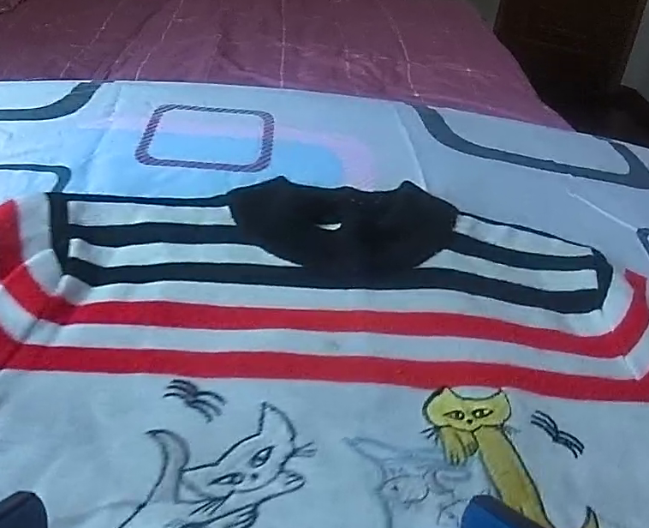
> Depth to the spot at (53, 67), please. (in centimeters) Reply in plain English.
The spot at (53, 67) lies at roughly 131.8 cm from the camera.
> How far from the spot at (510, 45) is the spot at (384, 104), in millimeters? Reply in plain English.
Between the spot at (384, 104) and the spot at (510, 45), the distance is 2910 mm.
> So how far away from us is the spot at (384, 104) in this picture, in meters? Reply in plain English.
The spot at (384, 104) has a depth from the camera of 0.641 m.
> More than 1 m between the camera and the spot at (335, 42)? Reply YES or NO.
YES
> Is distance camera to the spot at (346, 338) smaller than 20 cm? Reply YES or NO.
NO
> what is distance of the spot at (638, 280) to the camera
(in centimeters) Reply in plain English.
The spot at (638, 280) sits 45.6 cm from the camera.
